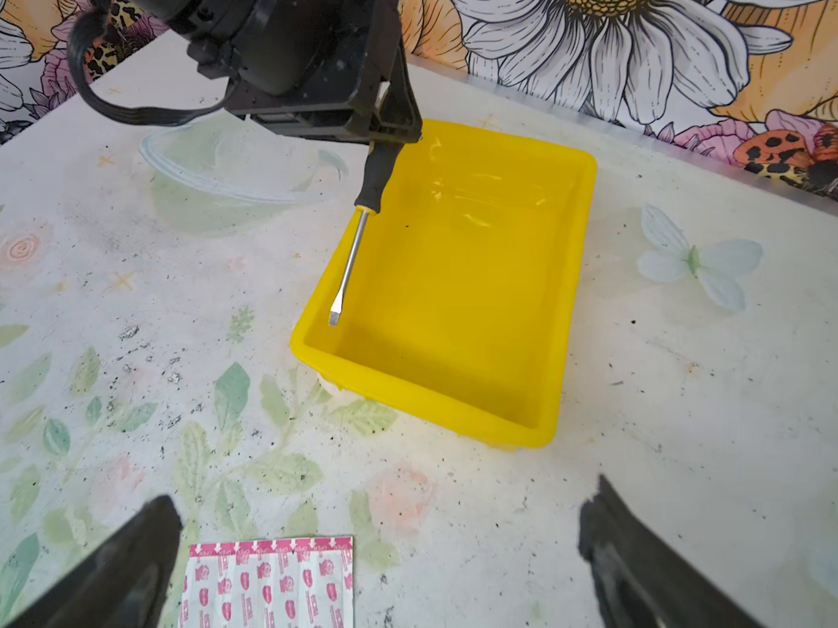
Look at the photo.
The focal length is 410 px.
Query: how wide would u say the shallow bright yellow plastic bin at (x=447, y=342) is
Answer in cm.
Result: Roughly 17.5 centimeters.
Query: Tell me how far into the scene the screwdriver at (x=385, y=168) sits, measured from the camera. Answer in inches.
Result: Roughly 10.6 inches.
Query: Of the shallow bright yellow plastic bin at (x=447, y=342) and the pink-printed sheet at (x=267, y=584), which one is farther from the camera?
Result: The shallow bright yellow plastic bin.
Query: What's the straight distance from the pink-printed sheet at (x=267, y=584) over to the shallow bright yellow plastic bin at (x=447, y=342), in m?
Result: Roughly 0.209 meters.
